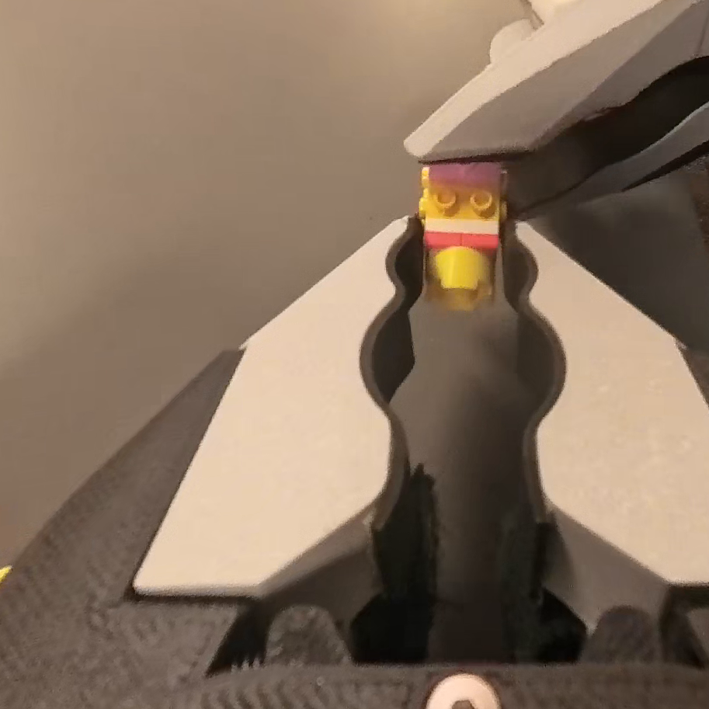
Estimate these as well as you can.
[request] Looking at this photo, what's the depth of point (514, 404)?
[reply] About 17.5 centimeters.
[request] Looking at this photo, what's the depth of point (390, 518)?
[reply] About 7.4 centimeters.
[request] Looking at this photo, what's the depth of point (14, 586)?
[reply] About 7.4 centimeters.
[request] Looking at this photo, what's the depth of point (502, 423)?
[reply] About 17.2 centimeters.
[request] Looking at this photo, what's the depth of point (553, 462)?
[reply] About 7.5 centimeters.
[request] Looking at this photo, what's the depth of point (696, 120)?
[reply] About 15.3 centimeters.
